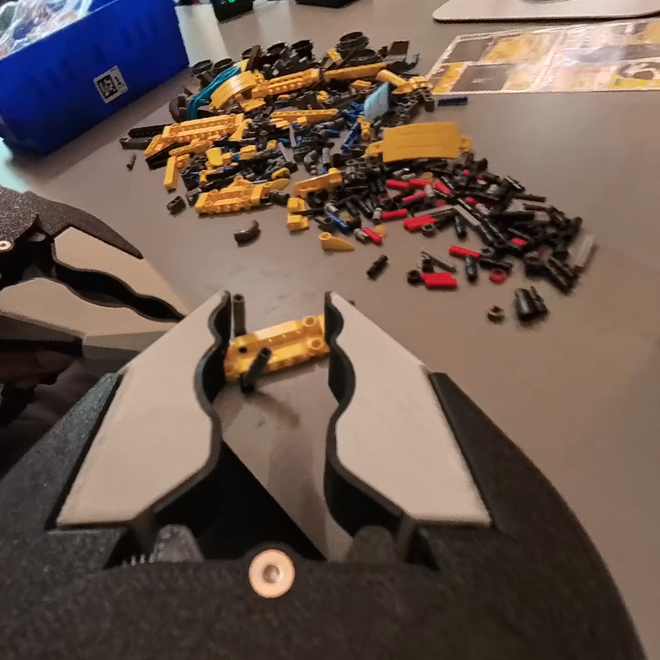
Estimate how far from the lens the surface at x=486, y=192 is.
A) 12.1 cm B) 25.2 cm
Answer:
B) 25.2 cm
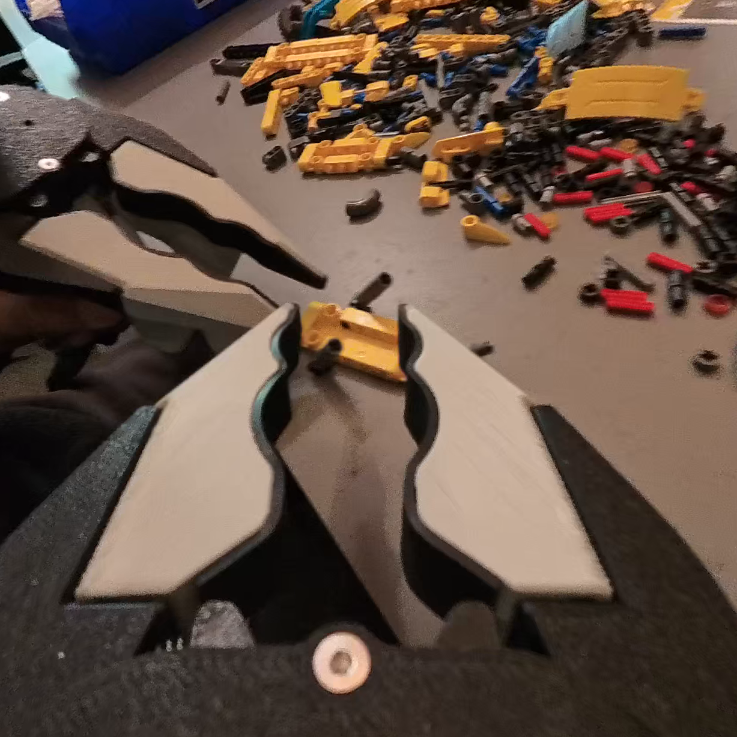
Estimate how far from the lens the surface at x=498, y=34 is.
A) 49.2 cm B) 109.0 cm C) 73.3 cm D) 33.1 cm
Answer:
D) 33.1 cm
